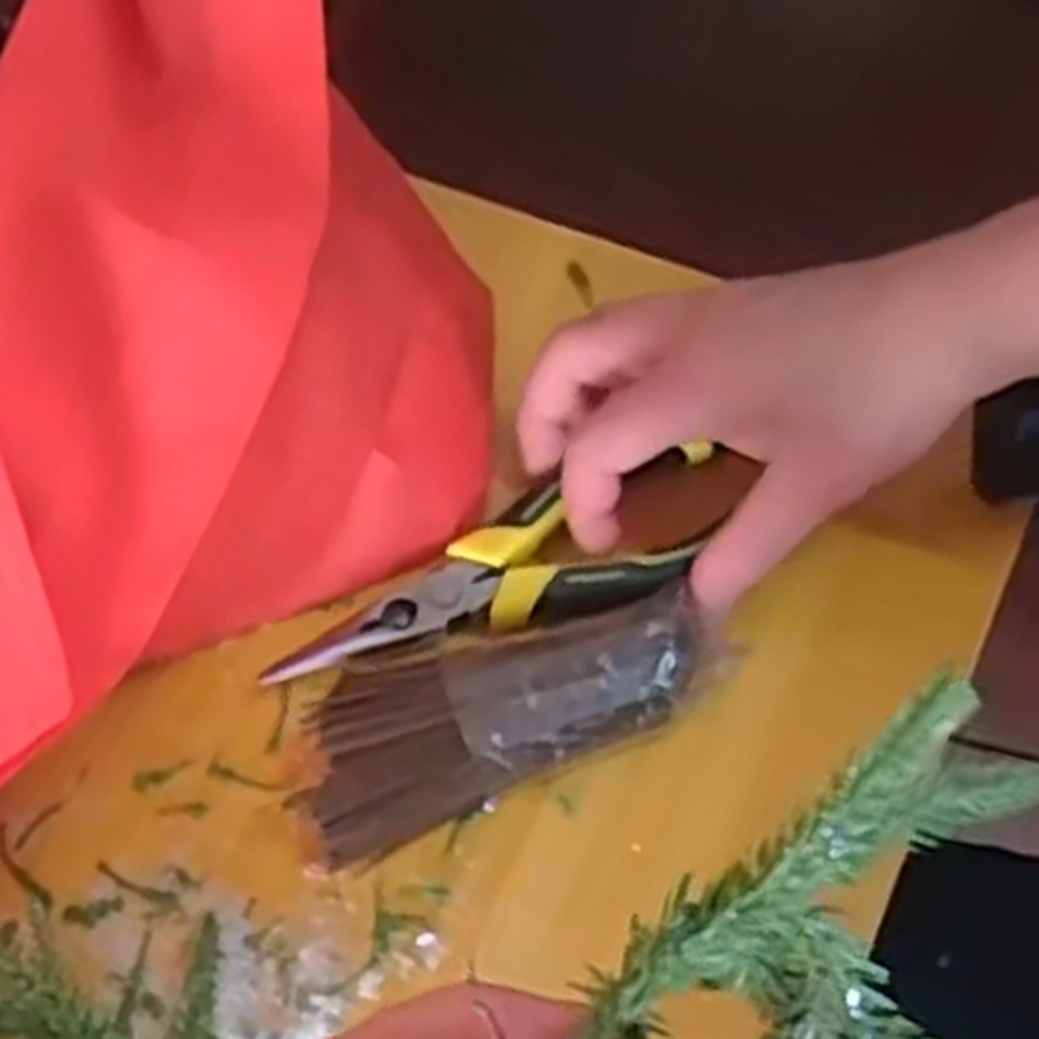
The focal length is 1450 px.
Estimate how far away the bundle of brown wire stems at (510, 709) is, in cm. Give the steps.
Edge pixels: (307, 808), (709, 622)
Real span ≈ 12.4 cm
Span in the image = √((709 - 307)² + (808 - 622)²) = 443 px
Distance = focal length × real span / span in the image = 1450 × 12.4 / 443 = 40.6 cm
